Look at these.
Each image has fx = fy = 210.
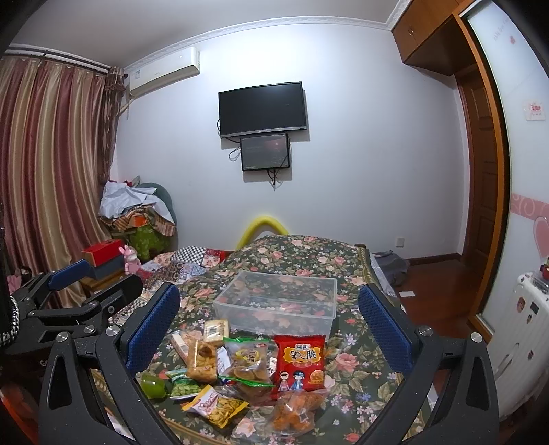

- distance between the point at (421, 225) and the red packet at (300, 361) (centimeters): 192.7
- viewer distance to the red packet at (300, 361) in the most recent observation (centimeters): 29.0
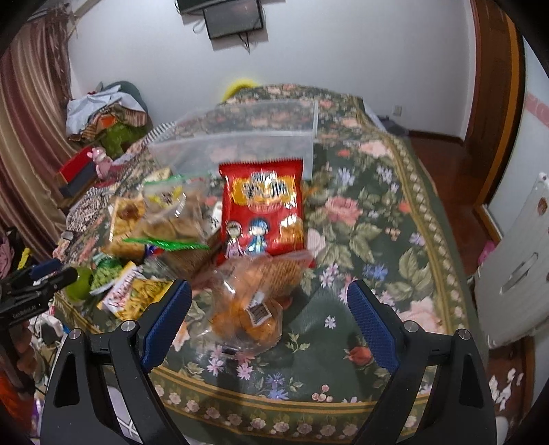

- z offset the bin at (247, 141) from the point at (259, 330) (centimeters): 10.0
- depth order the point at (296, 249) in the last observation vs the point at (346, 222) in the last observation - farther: point at (346, 222) in the last observation
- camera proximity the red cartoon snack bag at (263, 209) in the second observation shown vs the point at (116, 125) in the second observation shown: red cartoon snack bag at (263, 209) in the second observation shown
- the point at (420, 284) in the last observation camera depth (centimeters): 16.6
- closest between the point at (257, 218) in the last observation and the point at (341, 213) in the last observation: point at (257, 218) in the last observation
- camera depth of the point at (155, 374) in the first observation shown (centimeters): 28.1
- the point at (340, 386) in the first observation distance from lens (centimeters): 25.7
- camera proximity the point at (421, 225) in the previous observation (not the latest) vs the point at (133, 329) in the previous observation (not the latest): point at (133, 329) in the previous observation (not the latest)
